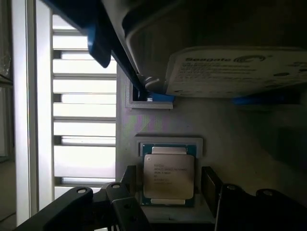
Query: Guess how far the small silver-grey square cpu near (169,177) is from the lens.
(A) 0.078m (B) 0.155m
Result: B
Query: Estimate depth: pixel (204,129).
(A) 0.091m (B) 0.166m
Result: B
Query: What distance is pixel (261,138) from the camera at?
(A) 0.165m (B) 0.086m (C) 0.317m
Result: A
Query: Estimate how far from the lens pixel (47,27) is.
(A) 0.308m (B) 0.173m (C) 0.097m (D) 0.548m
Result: B
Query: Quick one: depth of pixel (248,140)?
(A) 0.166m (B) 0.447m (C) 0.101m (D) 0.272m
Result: A
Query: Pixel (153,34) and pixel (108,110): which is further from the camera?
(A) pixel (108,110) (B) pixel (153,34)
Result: A
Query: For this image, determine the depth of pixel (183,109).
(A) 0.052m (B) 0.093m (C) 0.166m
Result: C
